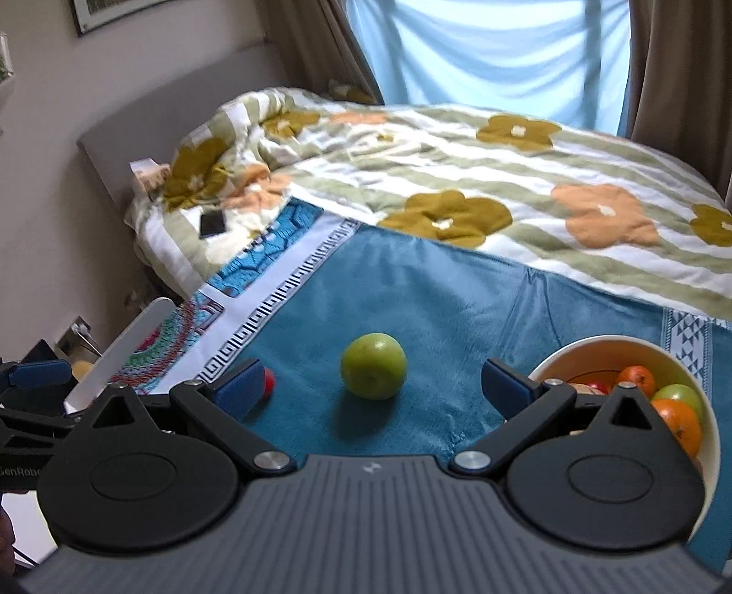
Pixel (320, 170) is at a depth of 103 cm.
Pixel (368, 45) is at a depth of 142 cm.
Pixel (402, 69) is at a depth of 144 cm.
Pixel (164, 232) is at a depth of 89 cm.
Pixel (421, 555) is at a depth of 4 cm.
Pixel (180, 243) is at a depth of 85 cm.
